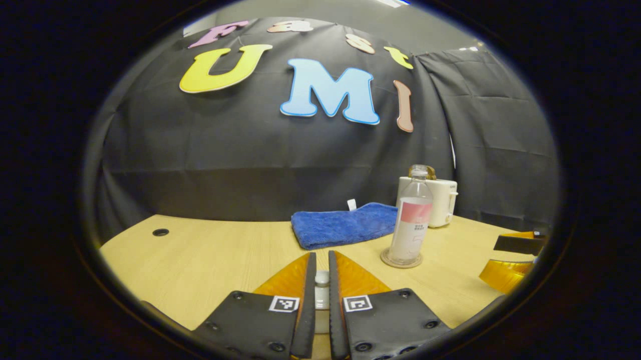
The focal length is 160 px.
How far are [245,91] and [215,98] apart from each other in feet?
0.368

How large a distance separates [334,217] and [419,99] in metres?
0.833

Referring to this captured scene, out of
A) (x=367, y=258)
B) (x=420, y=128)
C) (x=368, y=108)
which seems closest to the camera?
(x=367, y=258)

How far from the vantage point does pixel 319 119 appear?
0.499 m

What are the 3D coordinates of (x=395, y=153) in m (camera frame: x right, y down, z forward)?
(0.310, -0.153, 0.599)

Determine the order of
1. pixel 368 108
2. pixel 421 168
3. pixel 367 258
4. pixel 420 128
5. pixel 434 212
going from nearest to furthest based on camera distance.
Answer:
pixel 421 168
pixel 367 258
pixel 434 212
pixel 368 108
pixel 420 128

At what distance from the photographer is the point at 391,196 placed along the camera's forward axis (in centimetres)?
61.3

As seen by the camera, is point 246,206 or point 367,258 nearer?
point 367,258

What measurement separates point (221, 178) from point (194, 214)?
0.605 ft

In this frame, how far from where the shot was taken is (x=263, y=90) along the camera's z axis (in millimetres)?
432

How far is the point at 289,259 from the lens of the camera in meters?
0.278

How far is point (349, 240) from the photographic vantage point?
352mm

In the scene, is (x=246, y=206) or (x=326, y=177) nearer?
(x=246, y=206)

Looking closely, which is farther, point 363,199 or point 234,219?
point 363,199

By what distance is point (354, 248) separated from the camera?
1.095ft

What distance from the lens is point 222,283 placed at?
0.166m

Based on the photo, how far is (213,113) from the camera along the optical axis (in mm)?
385

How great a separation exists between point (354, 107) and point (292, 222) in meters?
0.507

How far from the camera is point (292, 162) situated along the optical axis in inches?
19.22

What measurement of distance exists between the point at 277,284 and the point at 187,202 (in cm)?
52.0

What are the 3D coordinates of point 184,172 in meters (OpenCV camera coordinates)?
(-0.437, -0.049, 0.374)

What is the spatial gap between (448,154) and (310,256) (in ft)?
3.363

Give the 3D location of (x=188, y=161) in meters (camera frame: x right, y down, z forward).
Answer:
(-0.422, -0.089, 0.374)
